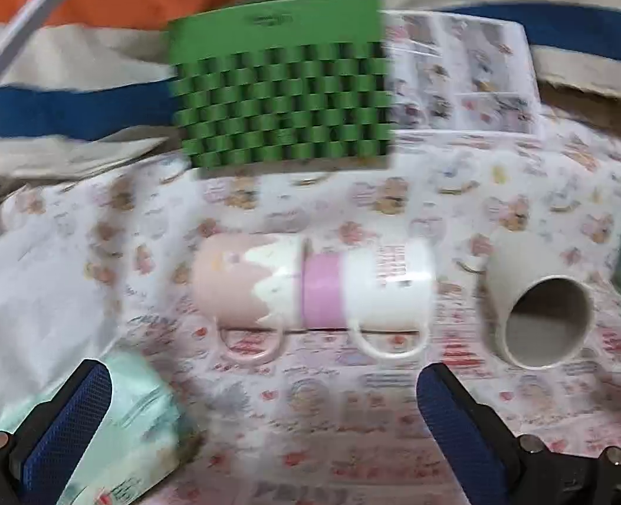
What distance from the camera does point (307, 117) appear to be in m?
0.270

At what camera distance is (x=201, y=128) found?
275 mm

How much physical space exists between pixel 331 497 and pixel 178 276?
0.844ft

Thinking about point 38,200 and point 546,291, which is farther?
point 38,200

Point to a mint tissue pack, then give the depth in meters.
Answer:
[110,449], 0.149 meters

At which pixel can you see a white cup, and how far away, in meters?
(373, 290), 0.270 meters

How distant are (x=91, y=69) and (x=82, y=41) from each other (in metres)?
0.034

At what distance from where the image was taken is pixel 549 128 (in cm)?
37.4

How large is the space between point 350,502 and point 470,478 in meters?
0.124

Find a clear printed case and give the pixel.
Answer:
[461,69]

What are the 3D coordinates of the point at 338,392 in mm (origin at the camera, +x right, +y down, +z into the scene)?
(21, 98, 243)

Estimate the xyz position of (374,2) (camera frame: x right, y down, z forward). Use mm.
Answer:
(55, -187, 225)

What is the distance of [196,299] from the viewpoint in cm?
28.4

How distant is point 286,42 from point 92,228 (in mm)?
276

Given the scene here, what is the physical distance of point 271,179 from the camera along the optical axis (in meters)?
0.308

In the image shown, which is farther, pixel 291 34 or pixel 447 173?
pixel 447 173

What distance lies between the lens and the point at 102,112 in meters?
0.316

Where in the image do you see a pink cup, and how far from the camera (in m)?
[243, 290], 0.274 m

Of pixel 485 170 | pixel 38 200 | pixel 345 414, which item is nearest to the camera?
pixel 345 414

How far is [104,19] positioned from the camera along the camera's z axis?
0.265 m

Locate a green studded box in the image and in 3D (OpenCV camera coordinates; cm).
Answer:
(284, 92), at (-1.7, -12.3, 26.1)

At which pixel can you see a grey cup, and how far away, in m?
(541, 311), 0.292 m

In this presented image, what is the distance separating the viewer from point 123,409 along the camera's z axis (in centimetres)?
17.0
